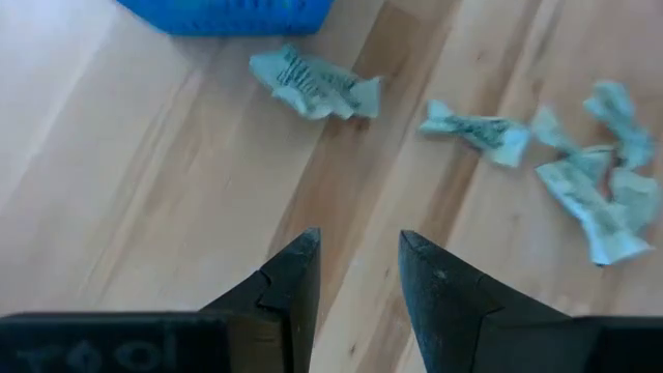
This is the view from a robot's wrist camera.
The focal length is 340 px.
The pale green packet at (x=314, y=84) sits 10.2 cm from the gripper's fingertips.
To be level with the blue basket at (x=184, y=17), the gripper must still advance 8.9 cm.
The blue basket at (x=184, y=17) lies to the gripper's left.
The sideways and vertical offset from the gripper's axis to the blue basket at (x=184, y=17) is 8.5 cm to the left and 8.0 cm up.
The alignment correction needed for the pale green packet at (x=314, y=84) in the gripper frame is 2.1 cm to the left and 4.7 cm up.
